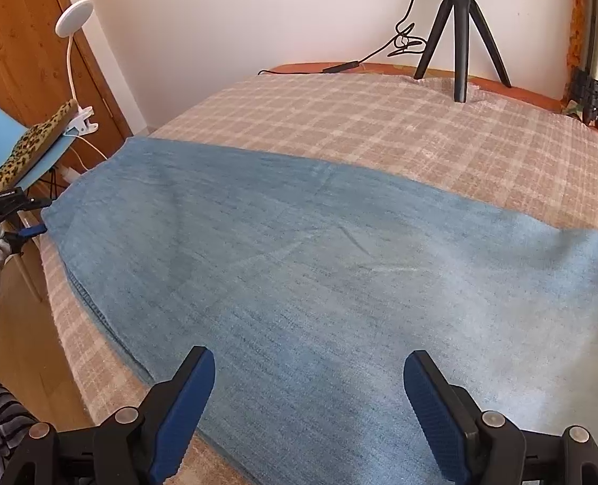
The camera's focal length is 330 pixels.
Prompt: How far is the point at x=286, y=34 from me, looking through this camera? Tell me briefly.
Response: That's 64.1 centimeters.

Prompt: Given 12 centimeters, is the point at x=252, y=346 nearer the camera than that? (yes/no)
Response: No.

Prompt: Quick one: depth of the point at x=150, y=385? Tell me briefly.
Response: Approximately 18.4 centimeters.

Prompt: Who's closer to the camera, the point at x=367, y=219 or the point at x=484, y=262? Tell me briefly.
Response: The point at x=484, y=262.

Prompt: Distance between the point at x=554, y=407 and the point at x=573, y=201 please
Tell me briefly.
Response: About 19.0 centimeters.

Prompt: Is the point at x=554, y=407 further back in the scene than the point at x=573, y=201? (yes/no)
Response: No.

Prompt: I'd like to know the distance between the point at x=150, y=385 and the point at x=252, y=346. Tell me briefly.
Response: I get 7.7 centimeters.

